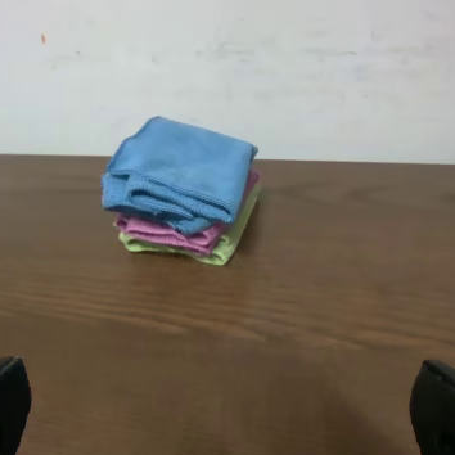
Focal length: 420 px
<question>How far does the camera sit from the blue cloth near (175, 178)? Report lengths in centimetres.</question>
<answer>Roughly 37.8 centimetres.</answer>
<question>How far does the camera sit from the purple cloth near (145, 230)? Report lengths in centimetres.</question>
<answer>Roughly 39.3 centimetres.</answer>
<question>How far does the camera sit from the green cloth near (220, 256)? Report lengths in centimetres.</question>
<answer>Roughly 40.1 centimetres.</answer>
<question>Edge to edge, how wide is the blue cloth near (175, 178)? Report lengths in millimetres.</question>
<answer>Roughly 126 millimetres.</answer>
